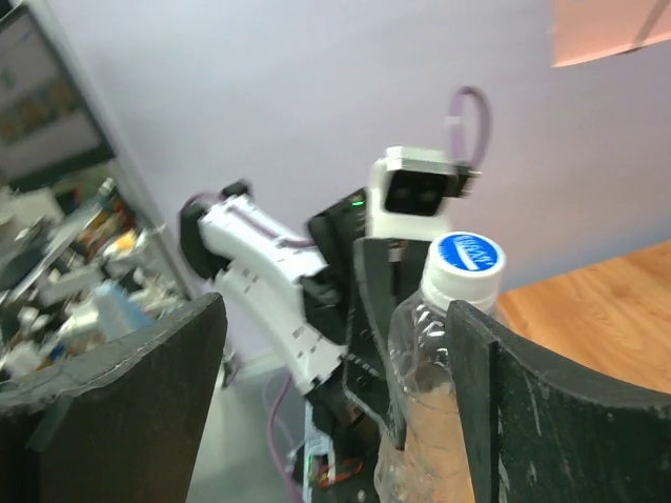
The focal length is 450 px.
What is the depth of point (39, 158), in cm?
67.2
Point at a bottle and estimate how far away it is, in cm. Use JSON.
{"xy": [423, 476], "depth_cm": 21.4}
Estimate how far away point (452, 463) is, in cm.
20.7
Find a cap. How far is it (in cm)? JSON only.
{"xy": [466, 258], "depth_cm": 17.8}
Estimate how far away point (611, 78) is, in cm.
75.9
